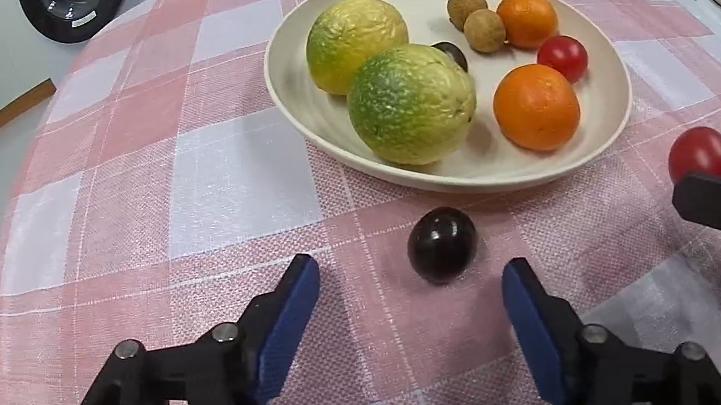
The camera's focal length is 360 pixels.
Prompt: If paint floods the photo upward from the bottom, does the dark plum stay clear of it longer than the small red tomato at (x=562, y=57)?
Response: no

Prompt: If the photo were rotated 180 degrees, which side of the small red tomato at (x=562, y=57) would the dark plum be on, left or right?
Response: right

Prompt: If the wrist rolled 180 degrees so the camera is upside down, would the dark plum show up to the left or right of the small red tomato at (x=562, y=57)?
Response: right

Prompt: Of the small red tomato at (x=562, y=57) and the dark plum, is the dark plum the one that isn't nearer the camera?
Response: no

